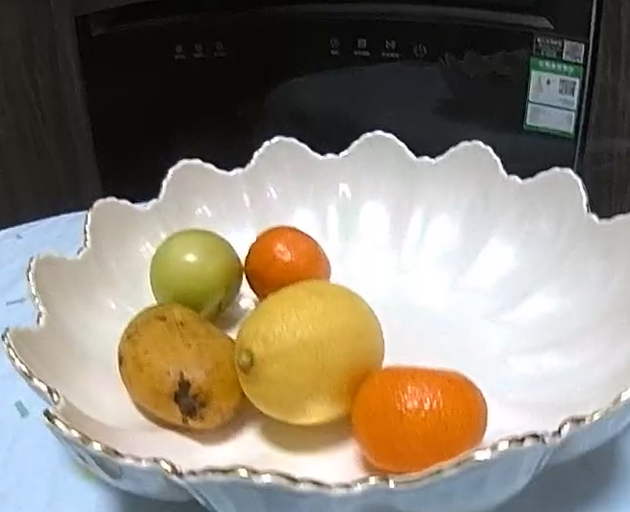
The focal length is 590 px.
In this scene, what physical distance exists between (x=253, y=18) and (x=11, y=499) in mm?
491

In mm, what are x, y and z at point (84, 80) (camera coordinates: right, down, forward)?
(-294, -240, 708)

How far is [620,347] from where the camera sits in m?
0.212

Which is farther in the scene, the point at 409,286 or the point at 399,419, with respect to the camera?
the point at 409,286

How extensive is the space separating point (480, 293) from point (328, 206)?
0.108 meters

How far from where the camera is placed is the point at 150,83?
2.172ft

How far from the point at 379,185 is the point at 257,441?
0.190 meters

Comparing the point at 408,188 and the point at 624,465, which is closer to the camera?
the point at 624,465

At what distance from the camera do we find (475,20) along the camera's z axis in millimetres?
467

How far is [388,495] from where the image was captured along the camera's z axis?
14.0cm

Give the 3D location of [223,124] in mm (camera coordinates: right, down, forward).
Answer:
(-101, -148, 642)

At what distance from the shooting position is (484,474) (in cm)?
13.4

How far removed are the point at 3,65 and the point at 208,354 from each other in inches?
24.12

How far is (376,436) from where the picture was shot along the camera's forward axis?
0.191 m

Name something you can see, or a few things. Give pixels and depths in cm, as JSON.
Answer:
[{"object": "white scalloped bowl", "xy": [472, 235], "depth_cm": 33.1}]

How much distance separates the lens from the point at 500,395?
0.789ft

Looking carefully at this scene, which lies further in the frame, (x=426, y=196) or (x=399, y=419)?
(x=426, y=196)

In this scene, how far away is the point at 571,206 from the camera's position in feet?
0.969
